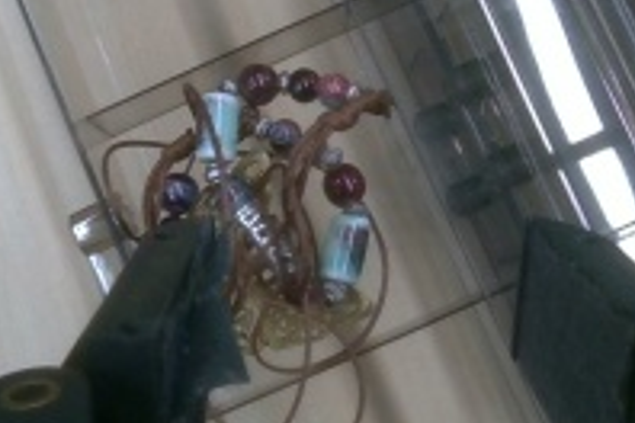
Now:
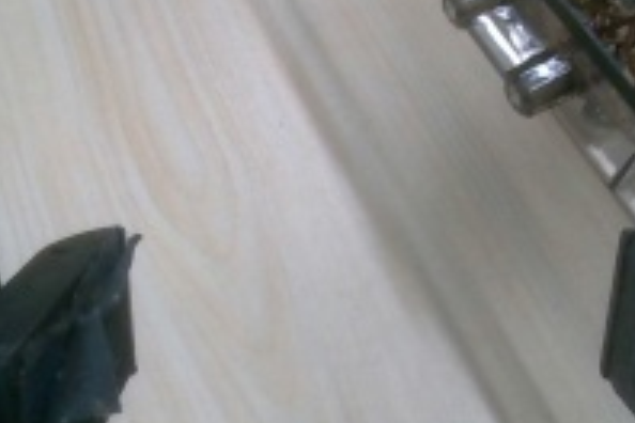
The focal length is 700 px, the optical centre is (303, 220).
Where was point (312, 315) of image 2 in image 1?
hidden
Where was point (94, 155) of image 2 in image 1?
out of view
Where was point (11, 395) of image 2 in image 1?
on the gripper
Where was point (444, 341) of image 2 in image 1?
out of view
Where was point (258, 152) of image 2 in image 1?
out of view
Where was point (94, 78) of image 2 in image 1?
out of view
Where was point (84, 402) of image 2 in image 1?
on the gripper
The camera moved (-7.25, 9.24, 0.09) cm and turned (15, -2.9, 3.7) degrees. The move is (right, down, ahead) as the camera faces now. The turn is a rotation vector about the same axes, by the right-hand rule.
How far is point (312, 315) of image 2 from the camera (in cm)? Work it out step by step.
In image 1: hidden, so can't triangulate
Depth ≈ 19.8 cm
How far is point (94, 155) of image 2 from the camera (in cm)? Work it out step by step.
In image 1: out of view, so can't triangulate
Depth ≈ 21.8 cm
